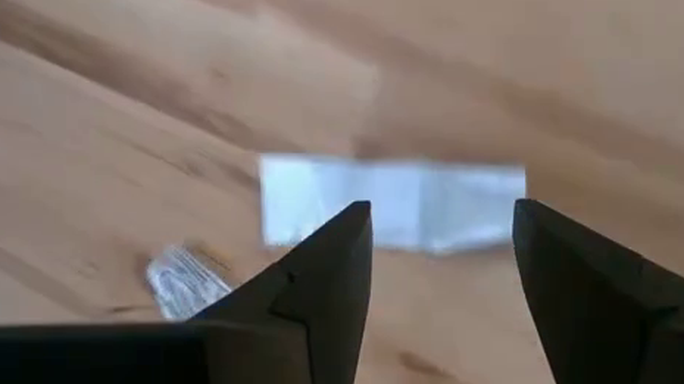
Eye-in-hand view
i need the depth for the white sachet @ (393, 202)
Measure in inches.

6.2 inches

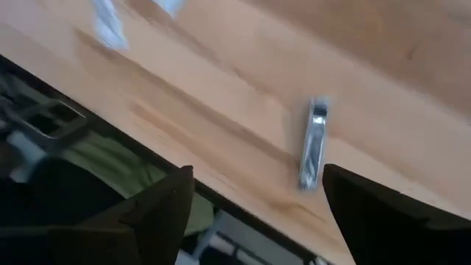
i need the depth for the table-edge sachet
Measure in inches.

7.1 inches

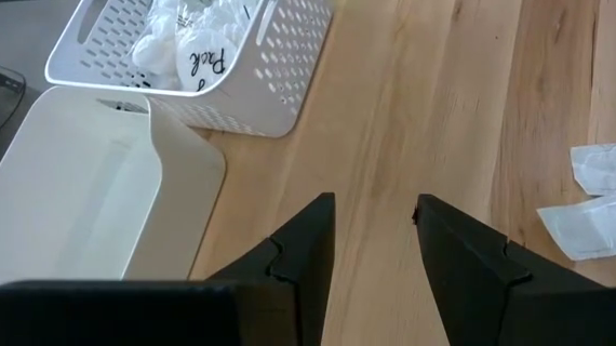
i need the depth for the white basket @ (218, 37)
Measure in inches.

9.9 inches

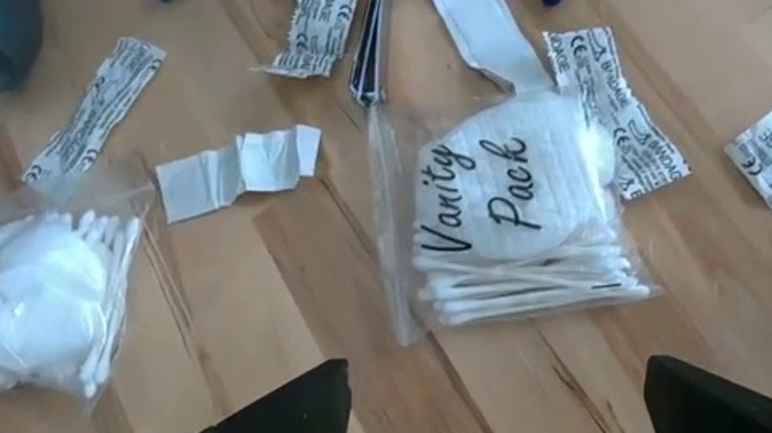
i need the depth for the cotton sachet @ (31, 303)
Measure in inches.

8.1 inches

